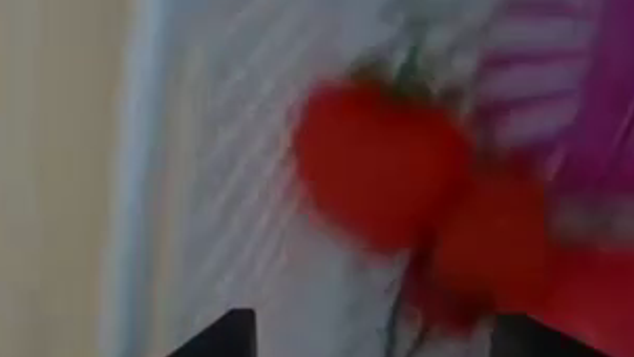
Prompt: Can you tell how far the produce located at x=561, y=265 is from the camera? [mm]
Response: The produce located at x=561, y=265 sits about 135 mm away.

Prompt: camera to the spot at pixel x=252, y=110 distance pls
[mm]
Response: Looks like 181 mm.

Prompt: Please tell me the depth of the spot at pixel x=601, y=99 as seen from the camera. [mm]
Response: The depth is 124 mm.

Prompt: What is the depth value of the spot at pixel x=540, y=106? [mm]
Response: 130 mm or so.

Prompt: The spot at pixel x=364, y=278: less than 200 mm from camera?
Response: Yes

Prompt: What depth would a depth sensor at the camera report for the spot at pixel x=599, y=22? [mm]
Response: I'd estimate 127 mm.

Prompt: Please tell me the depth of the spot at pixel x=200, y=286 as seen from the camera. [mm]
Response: Close to 183 mm.

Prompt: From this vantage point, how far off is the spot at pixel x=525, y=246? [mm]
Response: It's roughly 134 mm from the lens.

